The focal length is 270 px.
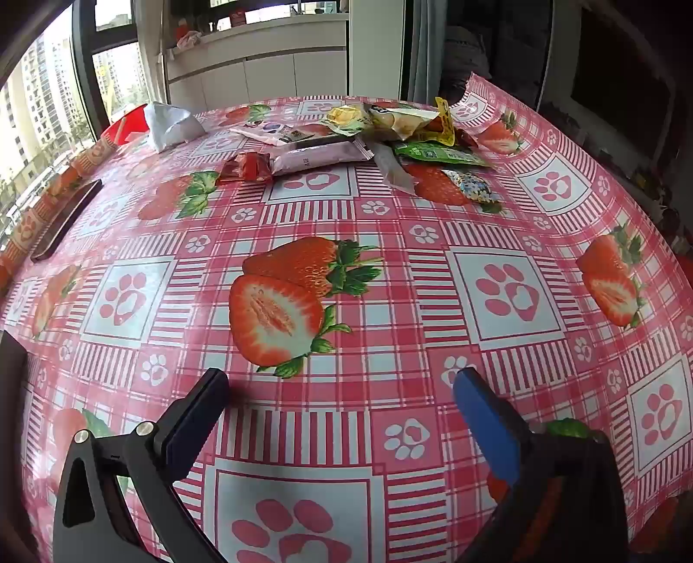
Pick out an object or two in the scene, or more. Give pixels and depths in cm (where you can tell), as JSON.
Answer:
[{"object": "dark phone", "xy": [65, 221]}, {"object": "small red packet", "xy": [247, 169], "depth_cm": 21.5}, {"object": "pink bar wrapper", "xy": [321, 158], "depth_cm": 22.9}, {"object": "strawberry tablecloth", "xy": [303, 282], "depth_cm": 15.8}, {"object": "flowered packet", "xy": [474, 189], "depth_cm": 20.8}, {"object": "white crumpled bag", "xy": [171, 124], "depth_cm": 30.3}]

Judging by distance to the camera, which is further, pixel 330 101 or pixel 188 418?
pixel 330 101

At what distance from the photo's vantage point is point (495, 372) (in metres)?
0.122

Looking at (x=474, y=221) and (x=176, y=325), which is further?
(x=474, y=221)

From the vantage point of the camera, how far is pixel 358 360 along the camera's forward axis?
12.9 centimetres

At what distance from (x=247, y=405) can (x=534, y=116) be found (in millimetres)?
429

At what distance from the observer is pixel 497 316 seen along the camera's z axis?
0.142 metres

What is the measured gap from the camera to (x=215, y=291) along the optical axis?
155mm

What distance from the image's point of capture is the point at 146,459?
0.162 feet

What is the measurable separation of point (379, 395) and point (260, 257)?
0.114m

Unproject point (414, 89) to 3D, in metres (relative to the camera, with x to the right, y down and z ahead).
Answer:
(0.383, -1.062, 1.036)

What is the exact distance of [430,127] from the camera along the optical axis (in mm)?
261

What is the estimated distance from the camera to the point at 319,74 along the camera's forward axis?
1.105 meters

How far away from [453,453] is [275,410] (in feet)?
0.283

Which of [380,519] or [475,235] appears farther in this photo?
[475,235]

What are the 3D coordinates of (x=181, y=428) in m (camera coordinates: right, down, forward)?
(-0.053, 0.044, 0.069)

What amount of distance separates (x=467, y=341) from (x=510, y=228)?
5.07 inches

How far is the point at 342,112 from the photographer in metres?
0.269
